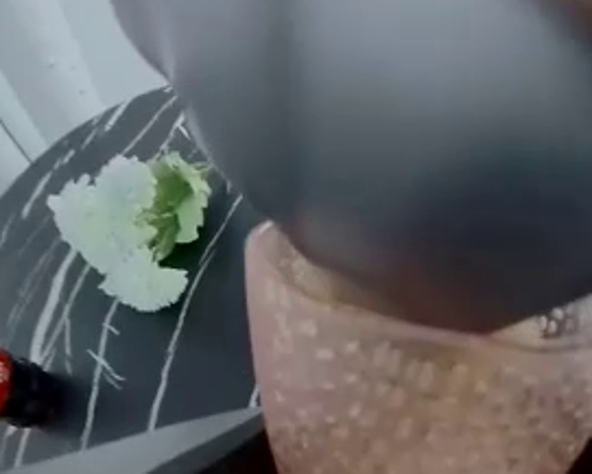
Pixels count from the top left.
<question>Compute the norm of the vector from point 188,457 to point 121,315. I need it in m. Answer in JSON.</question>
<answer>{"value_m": 0.298}</answer>
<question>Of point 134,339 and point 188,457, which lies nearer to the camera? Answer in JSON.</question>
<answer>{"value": "point 188,457"}</answer>
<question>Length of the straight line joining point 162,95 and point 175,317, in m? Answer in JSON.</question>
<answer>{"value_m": 0.402}</answer>
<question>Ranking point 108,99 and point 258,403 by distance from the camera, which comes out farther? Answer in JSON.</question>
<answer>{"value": "point 108,99"}</answer>
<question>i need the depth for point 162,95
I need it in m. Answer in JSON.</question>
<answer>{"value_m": 0.550}</answer>
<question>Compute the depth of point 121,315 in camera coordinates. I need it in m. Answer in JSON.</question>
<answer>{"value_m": 0.331}</answer>
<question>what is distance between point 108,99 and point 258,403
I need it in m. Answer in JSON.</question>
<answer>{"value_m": 0.679}</answer>
